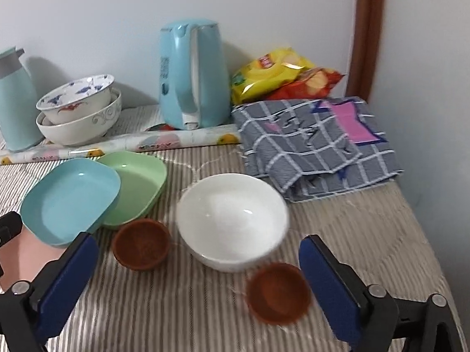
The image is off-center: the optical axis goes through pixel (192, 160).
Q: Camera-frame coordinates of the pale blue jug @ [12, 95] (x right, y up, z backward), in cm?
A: [-38.7, 14.4, -41.4]
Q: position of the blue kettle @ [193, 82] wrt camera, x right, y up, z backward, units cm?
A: [-0.6, 12.6, -37.8]
